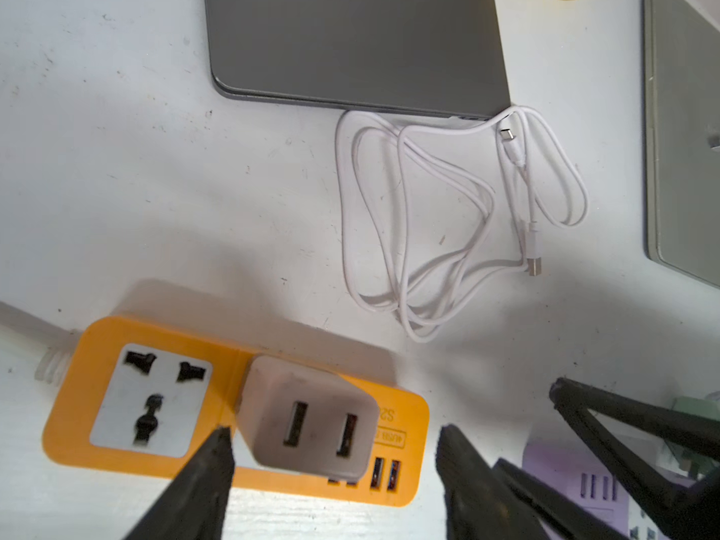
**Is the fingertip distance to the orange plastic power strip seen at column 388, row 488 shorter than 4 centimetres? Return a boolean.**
false

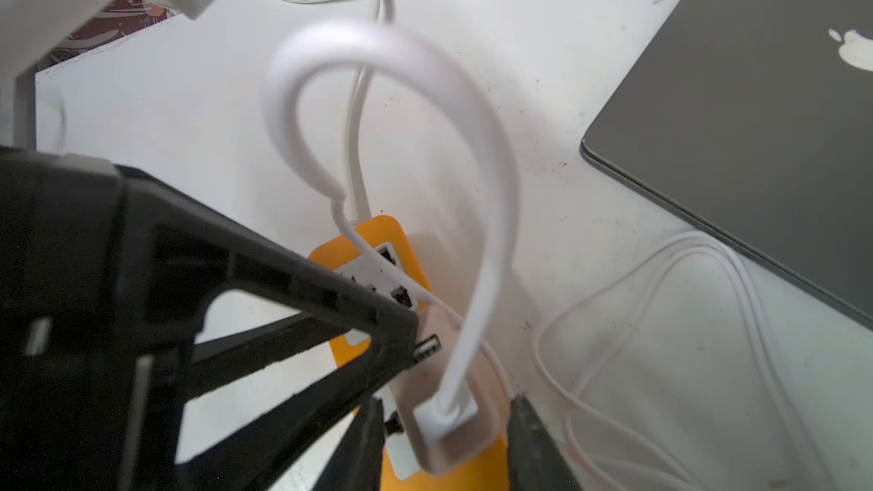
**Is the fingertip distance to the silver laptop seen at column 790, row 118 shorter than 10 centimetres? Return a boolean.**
false

